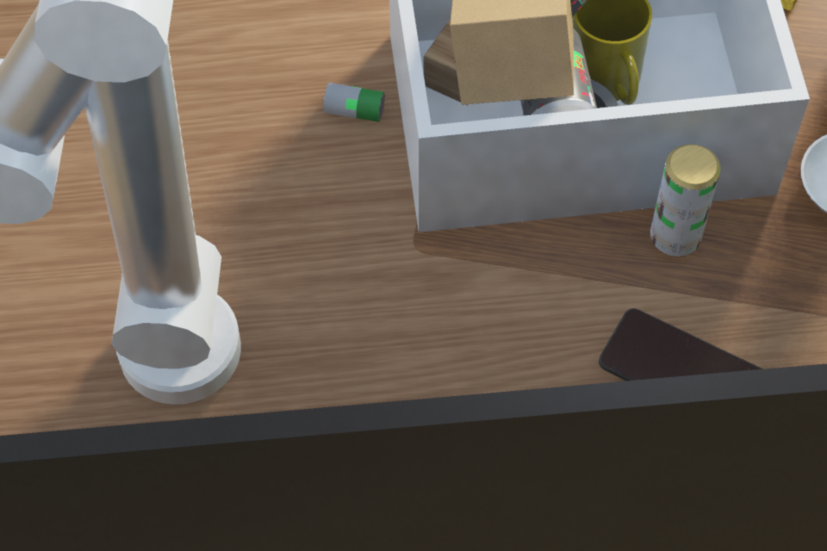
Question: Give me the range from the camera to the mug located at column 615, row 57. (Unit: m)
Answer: 1.76 m

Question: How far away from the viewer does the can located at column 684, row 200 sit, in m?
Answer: 1.64 m

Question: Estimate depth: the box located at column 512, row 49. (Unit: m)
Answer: 1.60 m

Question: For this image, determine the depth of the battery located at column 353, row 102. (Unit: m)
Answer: 1.79 m

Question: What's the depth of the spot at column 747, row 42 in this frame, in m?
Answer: 1.77 m

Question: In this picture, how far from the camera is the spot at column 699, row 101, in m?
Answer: 1.62 m

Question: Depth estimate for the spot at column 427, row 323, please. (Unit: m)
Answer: 1.69 m

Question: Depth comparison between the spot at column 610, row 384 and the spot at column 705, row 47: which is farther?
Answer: The spot at column 705, row 47

